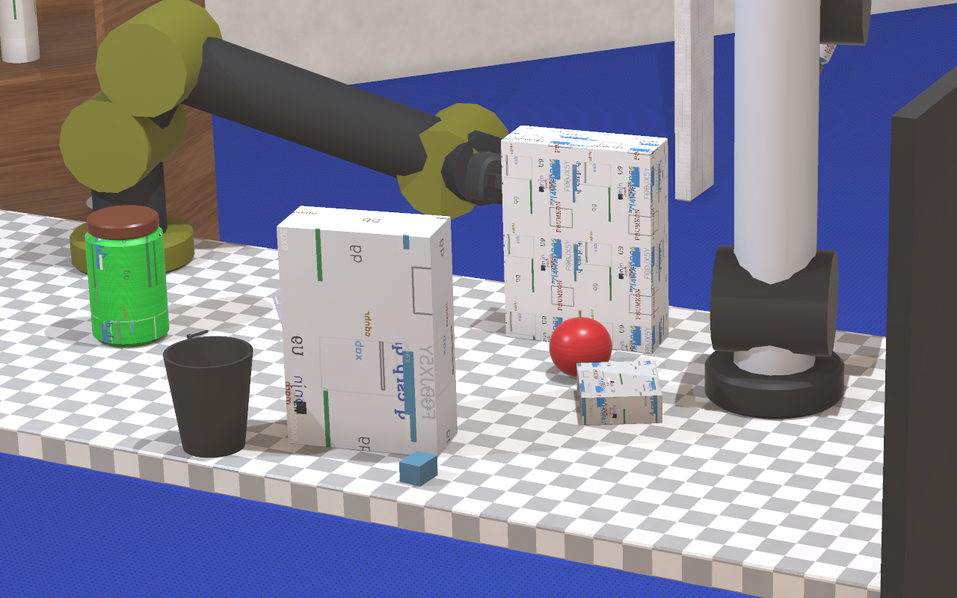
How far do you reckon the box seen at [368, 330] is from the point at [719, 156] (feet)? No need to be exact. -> 11
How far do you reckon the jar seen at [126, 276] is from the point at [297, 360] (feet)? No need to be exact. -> 1
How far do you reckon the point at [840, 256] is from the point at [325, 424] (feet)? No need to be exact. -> 9
